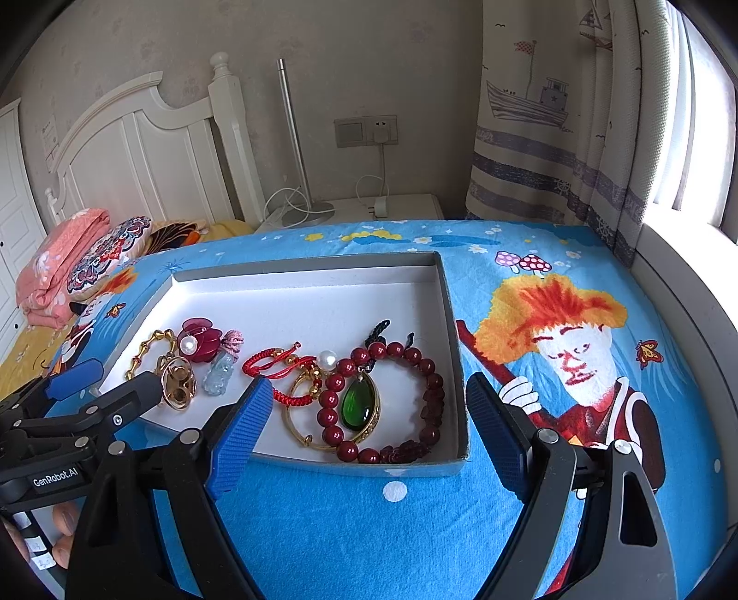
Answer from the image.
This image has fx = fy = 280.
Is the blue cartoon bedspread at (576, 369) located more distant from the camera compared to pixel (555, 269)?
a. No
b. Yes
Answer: a.
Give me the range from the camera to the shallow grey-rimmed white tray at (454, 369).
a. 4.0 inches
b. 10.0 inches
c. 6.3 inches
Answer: c.
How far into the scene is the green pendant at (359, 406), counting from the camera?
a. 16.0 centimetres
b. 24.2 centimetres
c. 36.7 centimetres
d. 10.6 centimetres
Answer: a.
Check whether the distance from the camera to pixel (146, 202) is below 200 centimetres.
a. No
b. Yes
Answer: b.
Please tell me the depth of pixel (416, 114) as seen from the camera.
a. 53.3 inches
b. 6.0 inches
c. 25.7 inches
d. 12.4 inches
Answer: c.
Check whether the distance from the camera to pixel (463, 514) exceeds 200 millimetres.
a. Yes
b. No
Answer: b.
